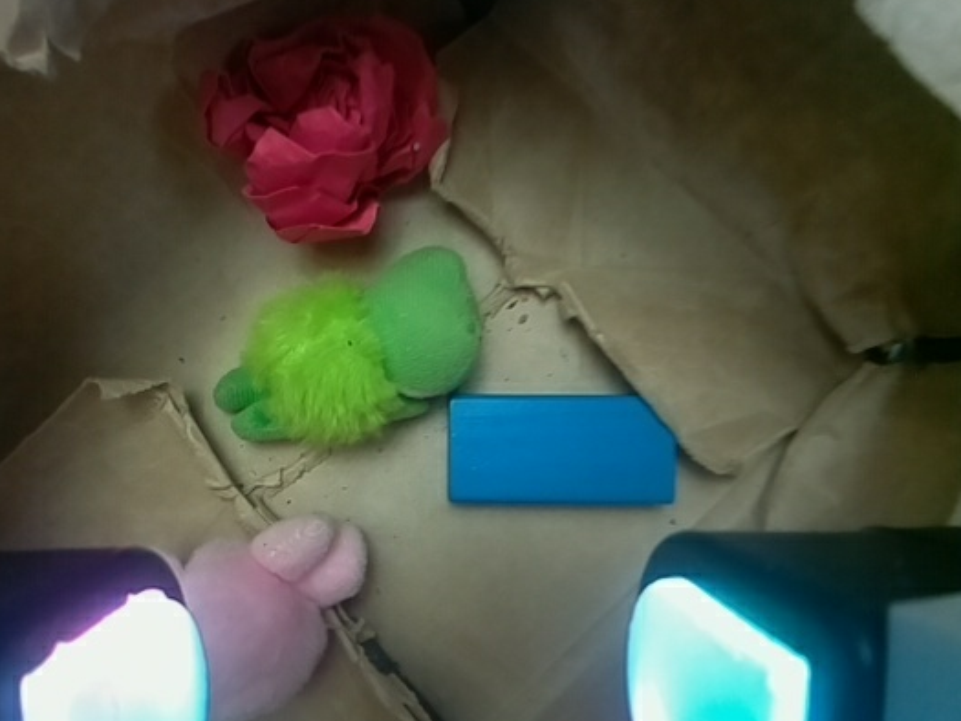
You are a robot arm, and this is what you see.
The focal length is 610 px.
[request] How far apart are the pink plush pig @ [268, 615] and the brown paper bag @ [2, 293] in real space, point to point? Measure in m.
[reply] 0.101 meters
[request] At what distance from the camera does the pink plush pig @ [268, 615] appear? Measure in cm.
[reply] 13.0 centimeters
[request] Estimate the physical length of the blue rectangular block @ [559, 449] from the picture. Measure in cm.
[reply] 5.7 centimeters
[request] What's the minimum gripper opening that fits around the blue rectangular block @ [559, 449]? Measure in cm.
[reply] 2.7 centimeters
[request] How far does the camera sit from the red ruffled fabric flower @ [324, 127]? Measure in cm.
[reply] 12.8 centimeters
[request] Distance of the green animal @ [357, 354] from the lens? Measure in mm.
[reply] 138 millimeters
